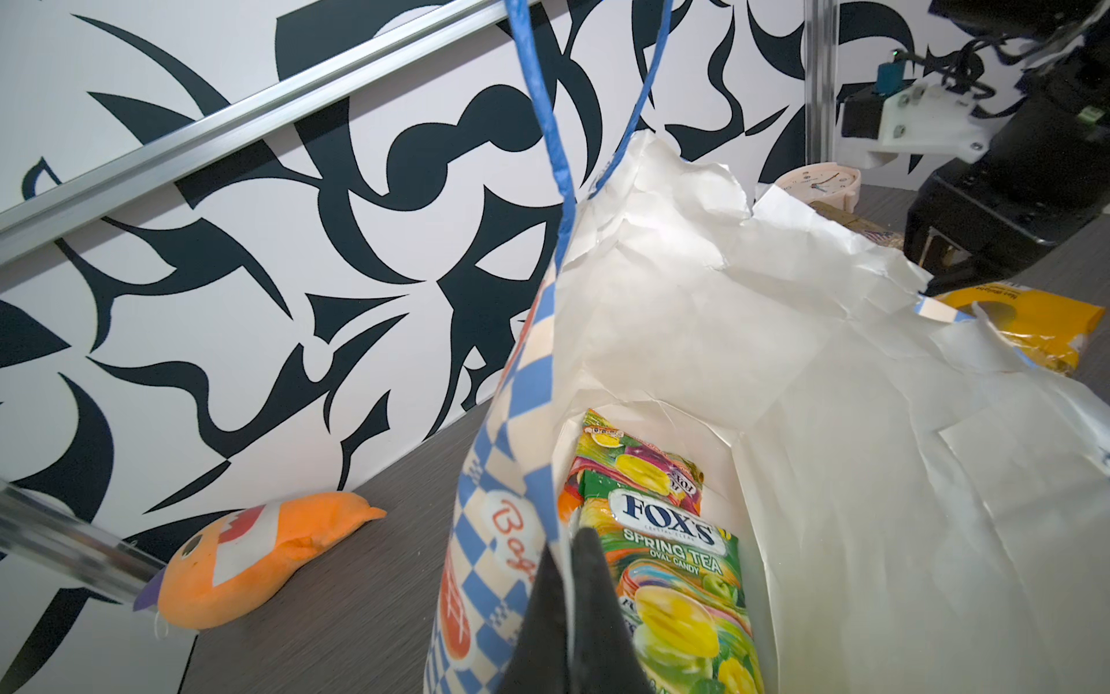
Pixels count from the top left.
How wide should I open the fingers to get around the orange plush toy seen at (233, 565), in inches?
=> 3.8 inches
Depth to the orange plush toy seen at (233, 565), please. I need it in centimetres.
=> 40.3 centimetres
